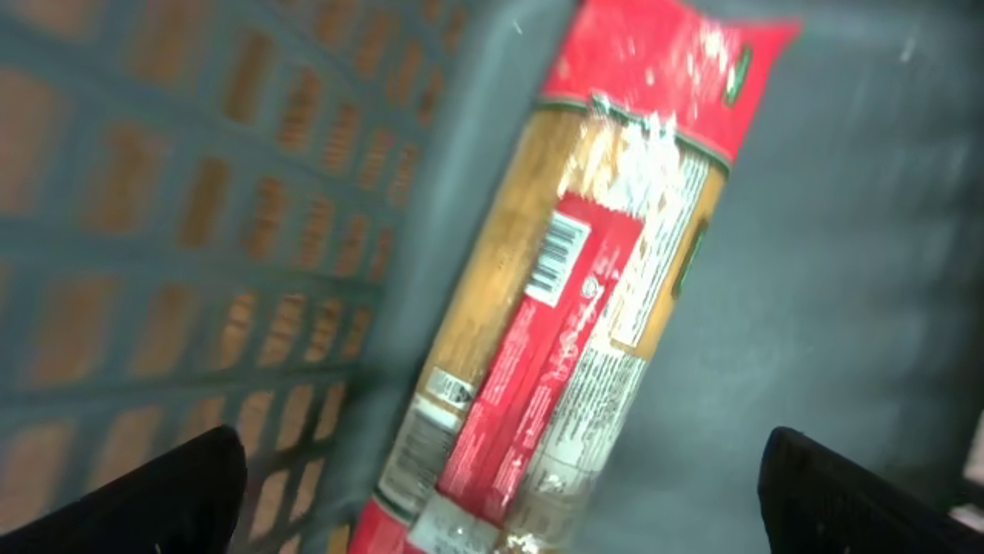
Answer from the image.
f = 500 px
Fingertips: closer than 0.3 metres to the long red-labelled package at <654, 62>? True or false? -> True.
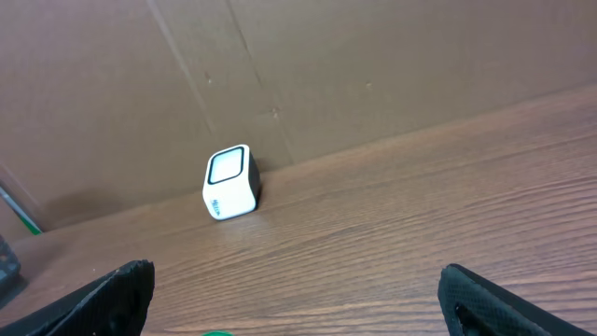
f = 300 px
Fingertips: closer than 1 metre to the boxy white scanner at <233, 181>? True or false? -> True.
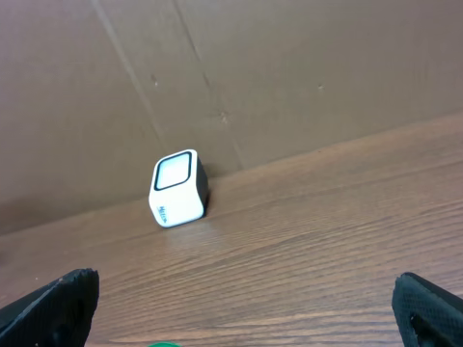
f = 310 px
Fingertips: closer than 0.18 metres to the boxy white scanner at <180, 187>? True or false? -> False.
